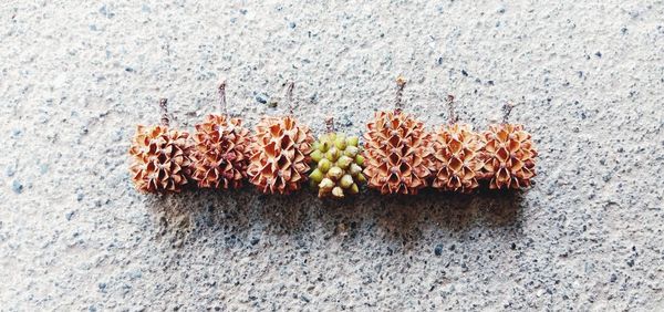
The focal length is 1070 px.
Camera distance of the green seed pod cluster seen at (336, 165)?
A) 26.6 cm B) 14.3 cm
A
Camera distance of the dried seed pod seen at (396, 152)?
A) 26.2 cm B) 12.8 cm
A
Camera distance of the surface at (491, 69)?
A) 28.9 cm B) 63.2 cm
A
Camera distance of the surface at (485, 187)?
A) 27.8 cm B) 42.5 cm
A
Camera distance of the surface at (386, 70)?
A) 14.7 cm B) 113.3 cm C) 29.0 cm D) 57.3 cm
C
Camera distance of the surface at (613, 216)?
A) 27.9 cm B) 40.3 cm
A
